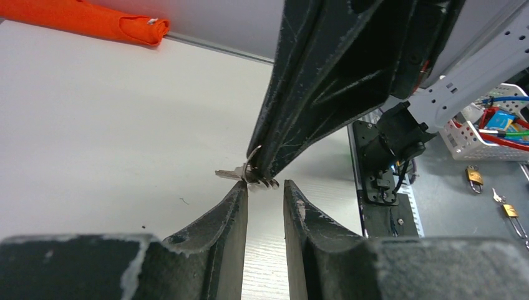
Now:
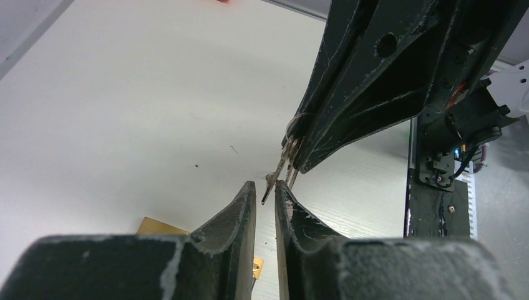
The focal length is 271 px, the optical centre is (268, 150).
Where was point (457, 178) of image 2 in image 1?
[398, 191]
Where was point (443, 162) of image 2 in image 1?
[384, 179]
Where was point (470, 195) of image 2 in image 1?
[412, 205]
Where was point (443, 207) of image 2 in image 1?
[393, 221]
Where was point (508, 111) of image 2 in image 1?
[427, 127]
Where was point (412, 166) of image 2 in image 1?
[360, 187]
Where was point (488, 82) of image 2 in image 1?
[408, 103]
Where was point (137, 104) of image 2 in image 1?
[62, 167]
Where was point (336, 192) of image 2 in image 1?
hidden
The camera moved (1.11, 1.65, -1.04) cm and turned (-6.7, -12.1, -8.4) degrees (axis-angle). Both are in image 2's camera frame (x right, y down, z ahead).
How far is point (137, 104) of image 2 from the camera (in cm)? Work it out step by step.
Match in image 1: (62, 167)
Lens distortion: small
Corrected for the turn = (62, 167) rotated by (6.7, 12.1, 8.4) degrees = (142, 112)
Disparity in y = 112 - 104 = 8 px, too small to triangulate
Depth by eye ~ 45.5 cm
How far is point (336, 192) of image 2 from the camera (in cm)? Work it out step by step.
Match in image 1: hidden, so can't triangulate
Depth by eye ~ 44.9 cm
